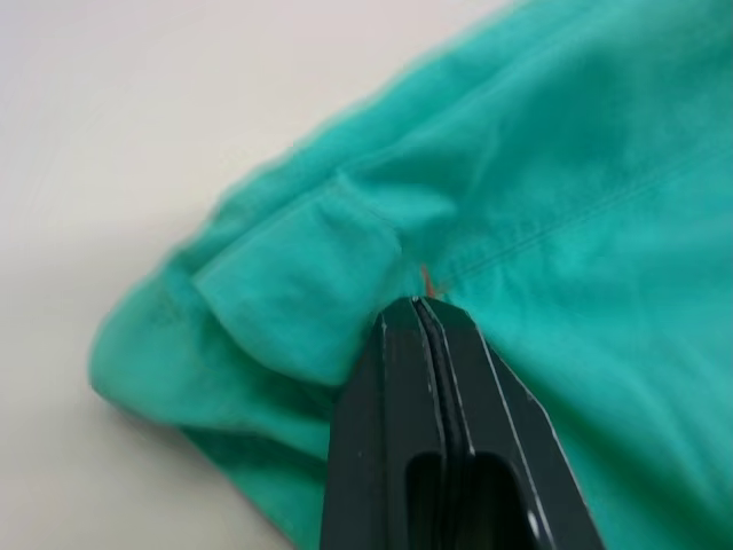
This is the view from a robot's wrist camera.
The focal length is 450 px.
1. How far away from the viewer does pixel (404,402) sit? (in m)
0.062 metres.
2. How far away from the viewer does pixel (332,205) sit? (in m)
0.083 metres.
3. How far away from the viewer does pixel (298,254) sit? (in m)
0.080 metres.
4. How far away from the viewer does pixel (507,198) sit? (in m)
0.100 metres.
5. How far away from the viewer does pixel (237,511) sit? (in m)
0.083 metres.
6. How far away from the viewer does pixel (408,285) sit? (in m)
0.093 metres.
